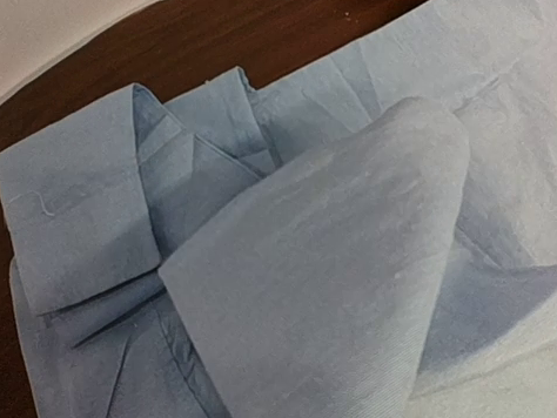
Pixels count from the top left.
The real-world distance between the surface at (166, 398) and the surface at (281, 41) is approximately 280 millimeters.
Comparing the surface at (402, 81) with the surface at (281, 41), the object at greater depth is the surface at (281, 41).
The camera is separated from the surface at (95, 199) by 222 millimeters.
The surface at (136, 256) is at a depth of 215 millimeters.
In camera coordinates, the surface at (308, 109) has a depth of 268 millimeters.
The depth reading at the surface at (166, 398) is 202 millimeters.
